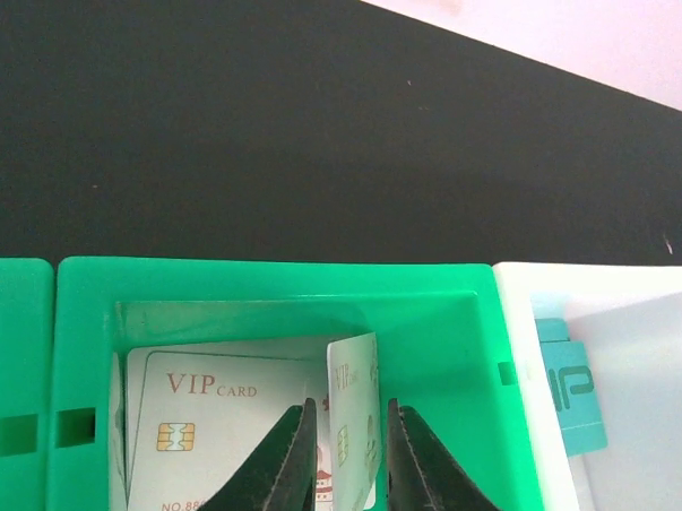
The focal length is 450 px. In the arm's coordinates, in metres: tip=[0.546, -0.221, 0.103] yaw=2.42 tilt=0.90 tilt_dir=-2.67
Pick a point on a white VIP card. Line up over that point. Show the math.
White VIP card: pixel (210, 406)
Spot straight below the gripper: (256, 435)
Offset right in the image ≈ -0.021 m
Offset up in the image ≈ 0.008 m
Image right, in the arm's axes = (cos(yaw), sin(yaw)) = (cos(2.42), sin(2.42)) = (-0.751, 0.661)
Image up, in the arm's axes = (-sin(yaw), cos(yaw)) = (-0.661, -0.751)
Move = offset right · image right + offset up · image up = -0.021 · (-0.751, 0.661) + 0.008 · (-0.661, -0.751) = (0.010, -0.020) m
Goal = tip + move = (0.546, -0.221) + (0.010, -0.020) = (0.556, -0.241) m
Length of the move = √(0.010² + (-0.020)²) = 0.022 m
Lined up before the move (within 0.02 m)? 0.022 ≥ 0.02, so no
